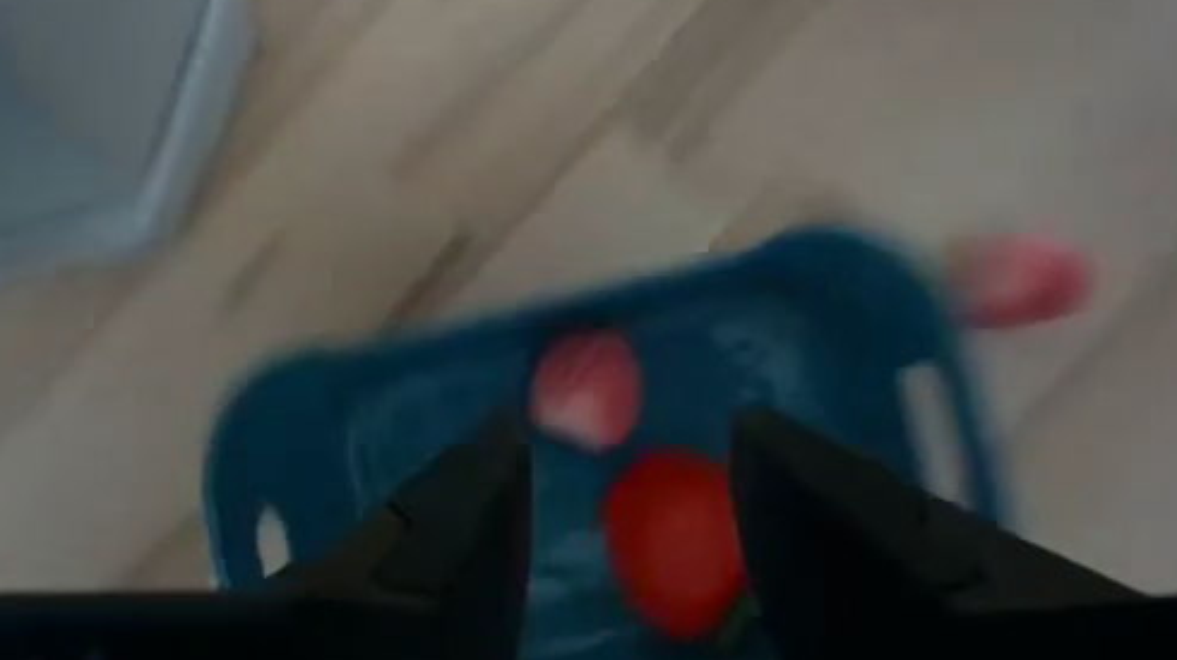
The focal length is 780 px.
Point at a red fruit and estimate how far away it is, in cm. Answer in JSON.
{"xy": [668, 517], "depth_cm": 18.3}
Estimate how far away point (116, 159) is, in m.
0.18
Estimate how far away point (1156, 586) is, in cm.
20.4
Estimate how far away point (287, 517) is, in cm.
19.0
